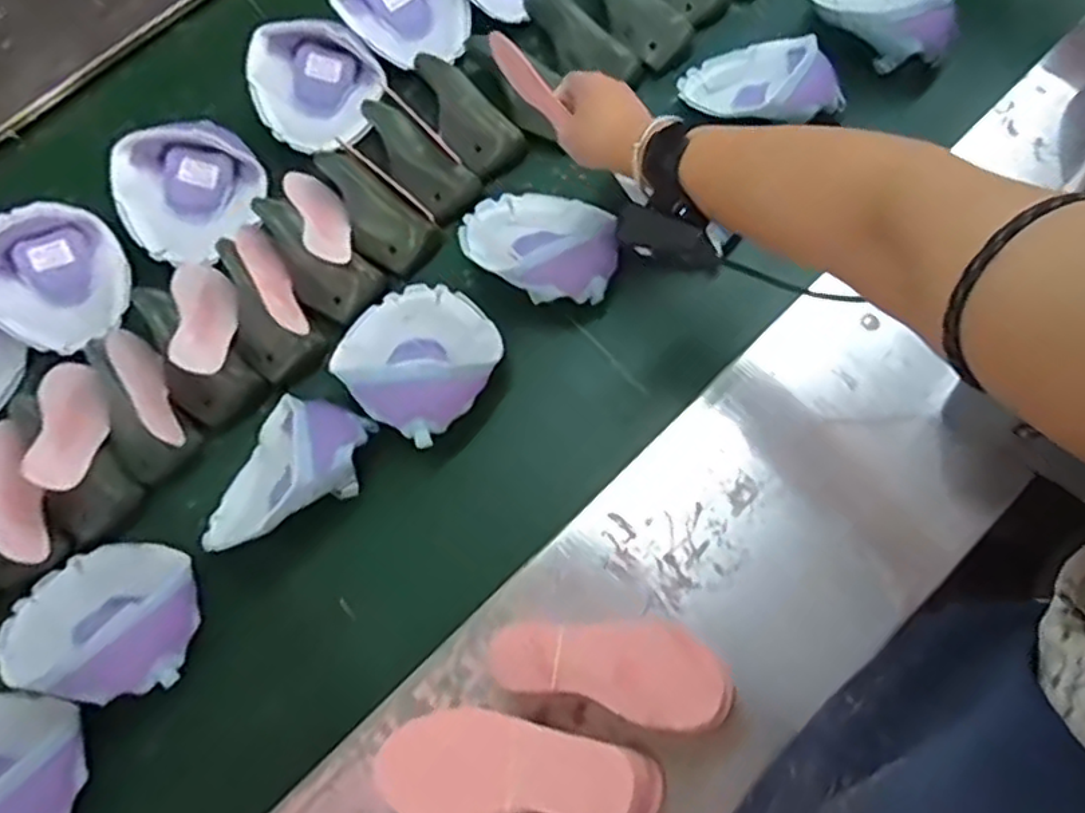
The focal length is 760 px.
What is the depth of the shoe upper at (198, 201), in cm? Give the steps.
Edge pixels: (110, 189), (267, 189)
Actual size: about 16.1 cm
Apparent size = 267 - 110 = 157 px
Distance from the camera = focal length * actual size / apparent size = 760 * 16.1 / 157 = 77.9 cm
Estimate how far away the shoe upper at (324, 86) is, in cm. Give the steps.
Edge pixels: (245, 77), (386, 77)
Actual size: about 15.1 cm
Apparent size = 386 - 245 = 141 px
Distance from the camera = focal length * actual size / apparent size = 760 * 15.1 / 141 = 81.4 cm
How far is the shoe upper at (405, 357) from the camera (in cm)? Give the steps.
Edge pixels: (365, 413), (476, 304)
Actual size: about 13.8 cm
Apparent size = sqrt((476 - 365)^2 + (413 - 304)^2) = 156 px
Distance from the camera = focal length * actual size / apparent size = 760 * 13.8 / 156 = 67.2 cm
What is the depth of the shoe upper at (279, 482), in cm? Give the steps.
Edge pixels: (311, 399), (224, 551)
Actual size: about 14.8 cm
Apparent size = sqrt((311 - 224)^2 + (551 - 399)^2) = 175 px
Distance from the camera = focal length * actual size / apparent size = 760 * 14.8 / 175 = 64.3 cm
